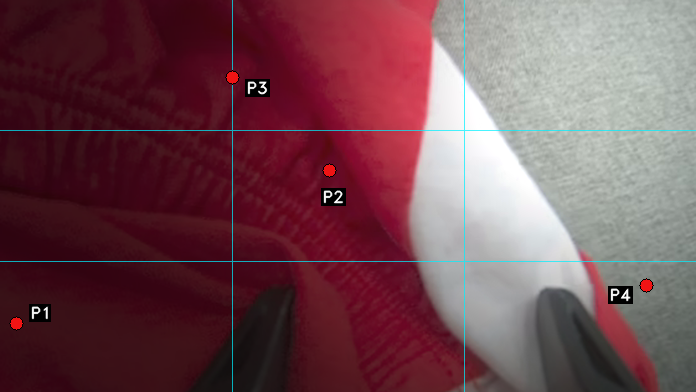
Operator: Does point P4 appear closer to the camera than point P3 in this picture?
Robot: No
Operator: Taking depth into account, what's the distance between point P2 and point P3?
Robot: ~0.9 in
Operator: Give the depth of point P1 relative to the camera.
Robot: ~3.8 in
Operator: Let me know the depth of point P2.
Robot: ~4.5 in
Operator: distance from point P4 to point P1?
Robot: ~5.6 in
